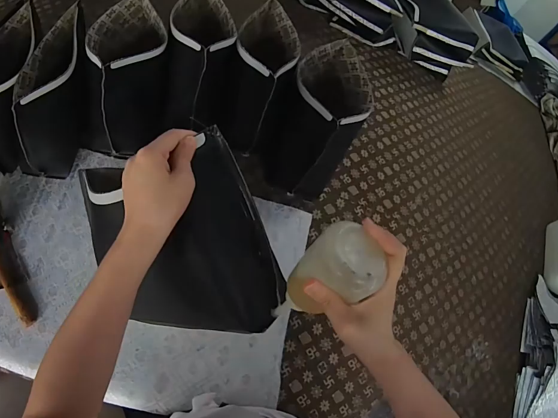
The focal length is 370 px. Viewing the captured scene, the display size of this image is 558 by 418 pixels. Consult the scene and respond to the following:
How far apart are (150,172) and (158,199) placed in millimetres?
29

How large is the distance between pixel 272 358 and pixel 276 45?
0.68m

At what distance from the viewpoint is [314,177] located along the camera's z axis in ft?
2.33

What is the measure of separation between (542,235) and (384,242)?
117.8 cm

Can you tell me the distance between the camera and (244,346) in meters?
0.63

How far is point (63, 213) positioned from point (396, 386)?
2.102 feet

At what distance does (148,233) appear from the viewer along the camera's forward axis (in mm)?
330

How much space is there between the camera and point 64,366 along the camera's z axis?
27.3cm

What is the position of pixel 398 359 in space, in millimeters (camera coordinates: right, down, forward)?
(130, 152, 351)

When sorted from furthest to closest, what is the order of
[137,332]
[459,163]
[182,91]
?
[459,163], [182,91], [137,332]

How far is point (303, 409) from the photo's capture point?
61.2cm

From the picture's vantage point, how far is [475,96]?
4.236 feet

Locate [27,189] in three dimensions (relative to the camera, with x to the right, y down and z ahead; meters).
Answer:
(-0.500, -0.058, 0.620)

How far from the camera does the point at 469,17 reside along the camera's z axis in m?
1.48

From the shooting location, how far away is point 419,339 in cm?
75.8

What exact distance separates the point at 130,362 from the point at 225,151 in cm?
40.5

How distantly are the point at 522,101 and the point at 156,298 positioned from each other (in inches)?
75.40

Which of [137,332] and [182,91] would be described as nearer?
[137,332]

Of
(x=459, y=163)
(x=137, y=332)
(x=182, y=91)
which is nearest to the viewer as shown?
(x=137, y=332)

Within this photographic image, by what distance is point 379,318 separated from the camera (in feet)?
1.11

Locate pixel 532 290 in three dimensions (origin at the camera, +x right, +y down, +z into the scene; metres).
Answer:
(0.837, 0.221, 0.974)
